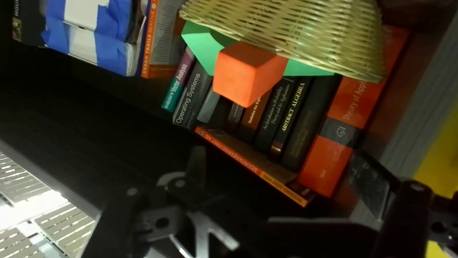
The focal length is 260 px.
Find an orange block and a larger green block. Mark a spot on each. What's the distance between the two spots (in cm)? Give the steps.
Orange block: at (250, 67), depth ~ 19.5 cm
Larger green block: at (205, 41), depth ~ 28.2 cm
Difference across the image ~ 6.3 cm
Depth difference = 28.2 - 19.5 = 8.7 cm
Distance = sqrt(difference across the image**2 + depth difference**2) = sqrt(6.3**2 + 8.7**2) = 10.7 cm
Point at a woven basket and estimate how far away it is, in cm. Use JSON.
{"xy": [323, 32], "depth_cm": 21.2}
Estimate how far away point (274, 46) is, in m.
0.216
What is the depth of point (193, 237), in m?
0.105
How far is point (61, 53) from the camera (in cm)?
81.3
